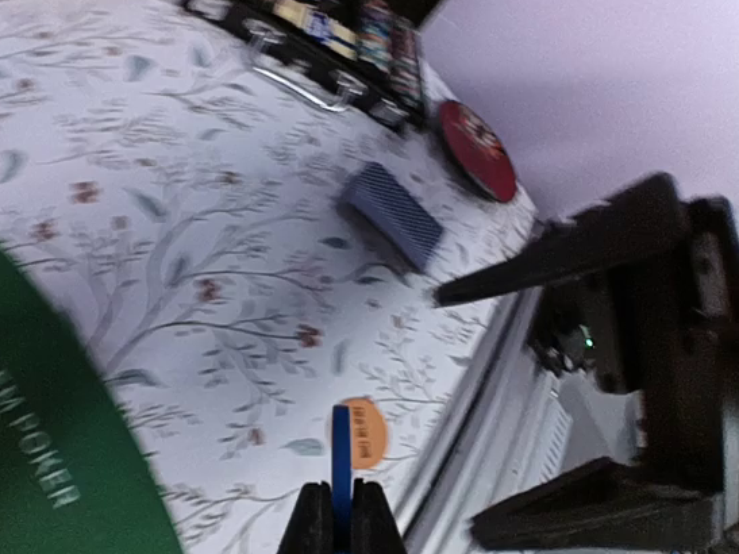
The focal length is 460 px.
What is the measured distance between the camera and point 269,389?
265 millimetres

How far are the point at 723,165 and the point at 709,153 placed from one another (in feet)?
0.113

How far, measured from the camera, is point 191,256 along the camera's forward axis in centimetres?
26.5

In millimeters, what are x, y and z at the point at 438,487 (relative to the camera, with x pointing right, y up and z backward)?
(54, -160, -325)

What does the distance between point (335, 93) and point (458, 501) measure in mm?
380

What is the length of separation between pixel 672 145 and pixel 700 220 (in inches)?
24.32

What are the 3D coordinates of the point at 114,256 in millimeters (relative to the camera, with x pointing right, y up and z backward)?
(-143, 11, -231)

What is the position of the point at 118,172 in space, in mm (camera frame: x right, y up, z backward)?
(-155, 65, -250)

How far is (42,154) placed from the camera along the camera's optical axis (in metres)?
0.218

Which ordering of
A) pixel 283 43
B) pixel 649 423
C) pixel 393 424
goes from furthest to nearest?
pixel 283 43, pixel 393 424, pixel 649 423

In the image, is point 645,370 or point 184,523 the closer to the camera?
point 645,370

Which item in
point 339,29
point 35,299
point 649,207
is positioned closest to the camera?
point 649,207

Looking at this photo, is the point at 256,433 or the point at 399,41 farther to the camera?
the point at 399,41

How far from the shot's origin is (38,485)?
0.518 feet

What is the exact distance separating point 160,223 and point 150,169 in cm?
4.0

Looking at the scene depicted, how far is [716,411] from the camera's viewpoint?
10.6 cm

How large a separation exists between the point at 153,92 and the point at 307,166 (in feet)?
0.447

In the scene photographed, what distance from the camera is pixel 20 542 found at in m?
0.140

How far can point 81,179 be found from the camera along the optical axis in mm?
232

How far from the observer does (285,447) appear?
0.256 metres

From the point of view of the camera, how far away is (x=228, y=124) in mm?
326

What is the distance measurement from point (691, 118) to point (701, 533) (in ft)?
2.199

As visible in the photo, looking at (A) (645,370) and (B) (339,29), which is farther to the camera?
(B) (339,29)
